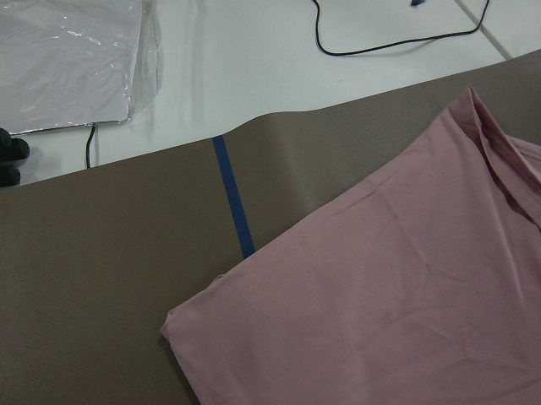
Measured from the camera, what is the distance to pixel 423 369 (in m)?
0.249

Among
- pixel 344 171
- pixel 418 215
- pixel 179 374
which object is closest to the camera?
pixel 179 374

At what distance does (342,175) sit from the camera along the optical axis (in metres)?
0.327

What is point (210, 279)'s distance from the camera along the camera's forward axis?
0.951 ft

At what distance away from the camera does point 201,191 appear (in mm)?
328

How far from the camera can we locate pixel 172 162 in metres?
0.346

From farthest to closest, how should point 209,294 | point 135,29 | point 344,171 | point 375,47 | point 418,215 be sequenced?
point 135,29 > point 375,47 > point 344,171 > point 418,215 > point 209,294

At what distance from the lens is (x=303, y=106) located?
0.514 metres

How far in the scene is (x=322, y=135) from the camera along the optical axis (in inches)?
13.76

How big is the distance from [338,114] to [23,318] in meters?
0.303

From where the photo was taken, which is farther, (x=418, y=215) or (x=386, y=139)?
(x=386, y=139)

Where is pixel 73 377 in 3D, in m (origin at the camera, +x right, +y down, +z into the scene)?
(-0.131, 0.115, 0.261)

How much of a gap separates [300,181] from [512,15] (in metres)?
0.495

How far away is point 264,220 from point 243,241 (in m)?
0.024

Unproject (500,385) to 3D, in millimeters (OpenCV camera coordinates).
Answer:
(142, 112, 242)

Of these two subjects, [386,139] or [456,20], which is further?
[456,20]

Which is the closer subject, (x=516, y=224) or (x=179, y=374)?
(x=179, y=374)

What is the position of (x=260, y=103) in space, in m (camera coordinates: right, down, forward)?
(-0.013, -0.135, 0.521)

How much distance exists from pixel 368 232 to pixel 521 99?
20.1 centimetres

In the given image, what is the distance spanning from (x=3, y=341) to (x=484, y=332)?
1.084ft

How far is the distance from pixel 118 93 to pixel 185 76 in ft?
0.308

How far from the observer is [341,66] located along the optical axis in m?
0.547

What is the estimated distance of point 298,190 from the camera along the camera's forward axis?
323mm
